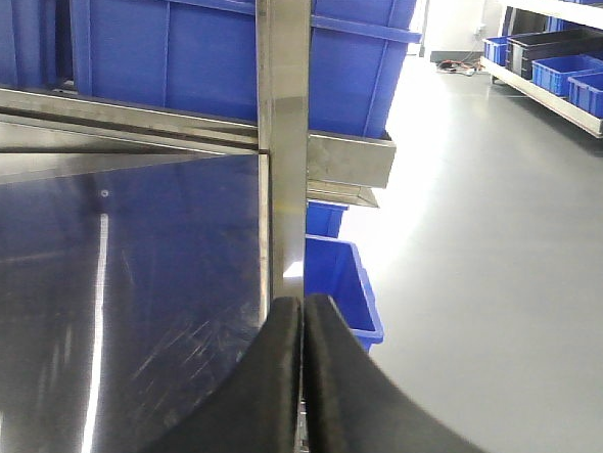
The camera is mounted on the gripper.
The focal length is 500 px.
Q1. how far the spot at pixel (467, 422) from the small blue bin seen at (341, 283)
(Unit: m)
A1. 0.46

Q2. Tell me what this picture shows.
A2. It shows metal shelving with blue bins above a plain gray floor, with a dark shiny surface on the left and a black pointed piece at the bottom.

Q3. What's the camera-distance offset of the spot at pixel (143, 225) beyond the spot at pixel (33, 450) in m?
A3. 0.22

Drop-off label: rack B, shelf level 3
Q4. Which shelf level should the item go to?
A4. It should go to shelf level 3.

Q5. Along the optical axis, what's the offset from the spot at pixel (94, 130) to the small blue bin seen at (341, 283) in m?
A5. 0.66

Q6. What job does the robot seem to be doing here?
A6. Possibly handling bins on shelves

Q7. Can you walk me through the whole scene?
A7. A metal rack with a thick upright post stands on a smooth gray floor, with blue containers on its shelf and more blue ones low down behind the post. A dark, shiny navy surface fills much of the left side, and more blue bins sit on a shelf at the upper right. A black pointed piece, probably part of the gripper, pokes up from the bottom edge.

